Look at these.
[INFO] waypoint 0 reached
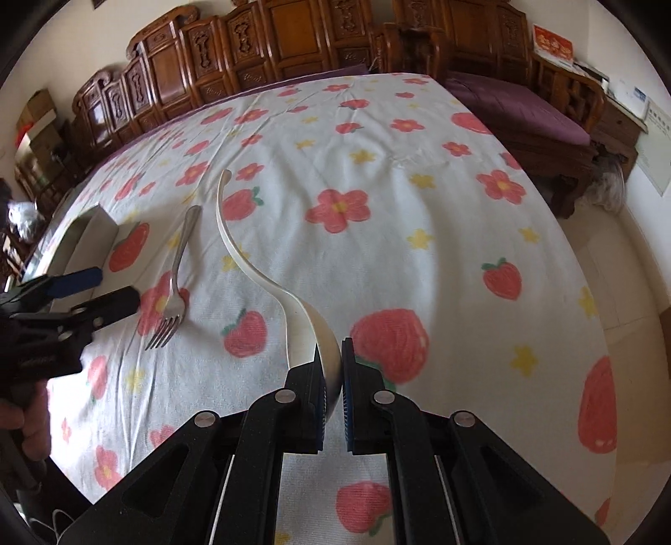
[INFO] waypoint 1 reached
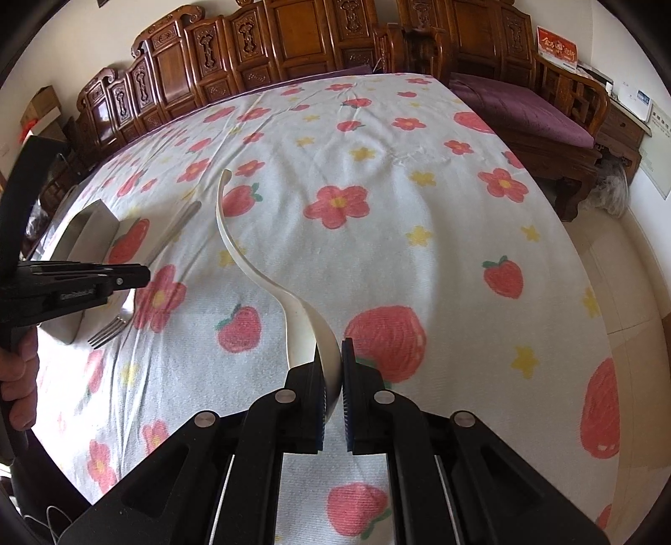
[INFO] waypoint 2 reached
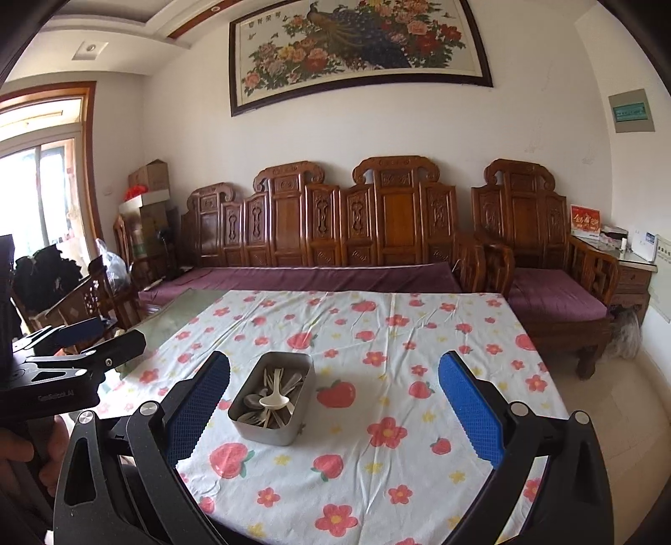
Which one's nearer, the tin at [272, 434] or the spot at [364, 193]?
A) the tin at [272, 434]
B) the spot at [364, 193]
A

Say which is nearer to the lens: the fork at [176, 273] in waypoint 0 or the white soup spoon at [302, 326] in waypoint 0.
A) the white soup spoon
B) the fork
A

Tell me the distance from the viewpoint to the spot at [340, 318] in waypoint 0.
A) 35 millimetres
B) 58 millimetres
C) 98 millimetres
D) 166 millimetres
D

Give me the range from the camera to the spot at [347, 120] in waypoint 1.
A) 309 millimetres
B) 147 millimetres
A

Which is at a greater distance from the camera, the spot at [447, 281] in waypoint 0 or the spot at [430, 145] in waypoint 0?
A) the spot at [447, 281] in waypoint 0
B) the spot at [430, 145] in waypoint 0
B

